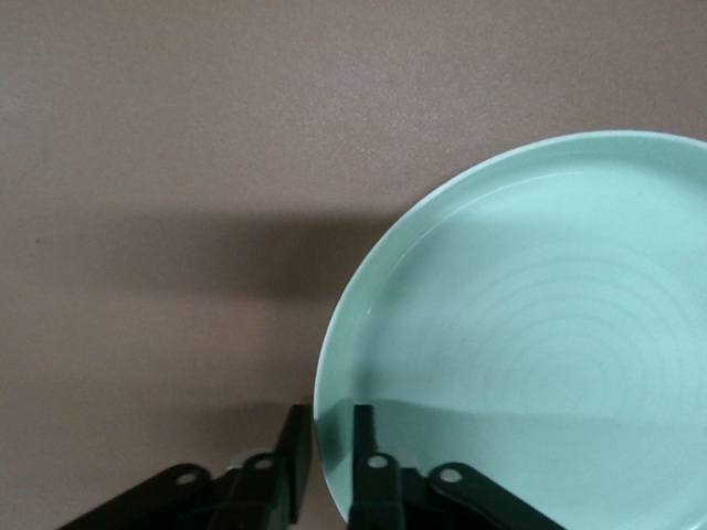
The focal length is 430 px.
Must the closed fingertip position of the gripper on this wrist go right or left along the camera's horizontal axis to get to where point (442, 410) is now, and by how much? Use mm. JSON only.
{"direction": "right", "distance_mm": 40}

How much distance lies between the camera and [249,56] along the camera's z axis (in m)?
0.133

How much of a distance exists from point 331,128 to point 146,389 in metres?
0.115

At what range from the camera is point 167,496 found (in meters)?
0.102

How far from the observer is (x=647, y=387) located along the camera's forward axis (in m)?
0.142

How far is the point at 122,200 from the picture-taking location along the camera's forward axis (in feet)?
0.469

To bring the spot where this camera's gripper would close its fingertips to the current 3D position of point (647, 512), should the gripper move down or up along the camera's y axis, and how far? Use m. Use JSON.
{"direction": "down", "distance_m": 0.023}

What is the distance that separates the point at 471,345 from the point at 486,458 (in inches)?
1.66

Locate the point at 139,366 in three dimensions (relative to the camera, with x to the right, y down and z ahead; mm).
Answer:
(-79, 35, 155)

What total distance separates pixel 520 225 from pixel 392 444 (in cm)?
8.6

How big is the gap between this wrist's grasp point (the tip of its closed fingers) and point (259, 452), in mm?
41

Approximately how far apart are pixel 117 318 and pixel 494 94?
0.148 meters

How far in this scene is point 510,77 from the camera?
5.20 inches

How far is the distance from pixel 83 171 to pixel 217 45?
0.200 ft

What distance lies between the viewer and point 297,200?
142 millimetres

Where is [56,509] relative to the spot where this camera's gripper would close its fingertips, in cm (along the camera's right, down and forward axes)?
(-10.9, 3.3, 0.5)

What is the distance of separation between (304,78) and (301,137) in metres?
0.018

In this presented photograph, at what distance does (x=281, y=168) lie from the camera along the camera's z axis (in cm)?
14.0

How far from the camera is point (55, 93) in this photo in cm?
13.7

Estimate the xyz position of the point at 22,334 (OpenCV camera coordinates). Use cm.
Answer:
(-12.1, 2.3, 15.4)

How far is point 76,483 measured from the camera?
0.545 feet

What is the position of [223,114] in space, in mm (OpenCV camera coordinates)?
(-43, -50, 137)
